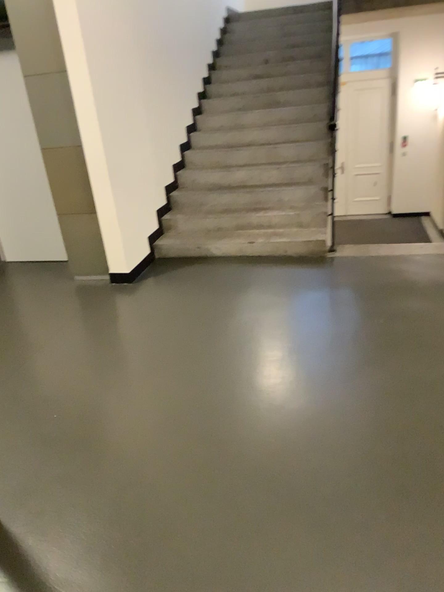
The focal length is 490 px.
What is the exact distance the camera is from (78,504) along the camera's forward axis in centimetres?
188

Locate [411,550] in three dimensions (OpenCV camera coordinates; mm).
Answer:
(615, 841, 1578)

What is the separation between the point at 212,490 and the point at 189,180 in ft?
11.9

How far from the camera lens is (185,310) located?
3.36 m

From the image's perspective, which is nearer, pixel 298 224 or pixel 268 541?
pixel 268 541

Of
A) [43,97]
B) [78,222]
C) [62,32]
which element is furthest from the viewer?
[78,222]

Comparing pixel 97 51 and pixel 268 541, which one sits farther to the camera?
pixel 97 51

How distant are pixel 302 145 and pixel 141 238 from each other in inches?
78.9

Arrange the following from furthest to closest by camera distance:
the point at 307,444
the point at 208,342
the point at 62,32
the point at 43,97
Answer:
the point at 43,97, the point at 62,32, the point at 208,342, the point at 307,444

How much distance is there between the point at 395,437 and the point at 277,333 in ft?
3.41

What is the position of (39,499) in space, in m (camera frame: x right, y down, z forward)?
(-0.71, 0.82, 1.92)

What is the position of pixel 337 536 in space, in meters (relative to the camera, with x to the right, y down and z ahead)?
(0.39, 0.83, 1.65)

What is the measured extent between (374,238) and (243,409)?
2.62 metres

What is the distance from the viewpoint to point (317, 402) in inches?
91.2

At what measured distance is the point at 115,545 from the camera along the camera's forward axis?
1701 mm

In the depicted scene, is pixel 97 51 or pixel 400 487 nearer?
pixel 400 487

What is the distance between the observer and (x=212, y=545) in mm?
1666

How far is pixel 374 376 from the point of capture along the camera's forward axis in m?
2.45

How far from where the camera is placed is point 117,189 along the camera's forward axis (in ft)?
12.4

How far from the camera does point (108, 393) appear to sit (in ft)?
8.32

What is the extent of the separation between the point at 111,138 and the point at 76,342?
1.56 m

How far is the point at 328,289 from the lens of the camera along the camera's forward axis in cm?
344

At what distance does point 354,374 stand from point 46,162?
112 inches
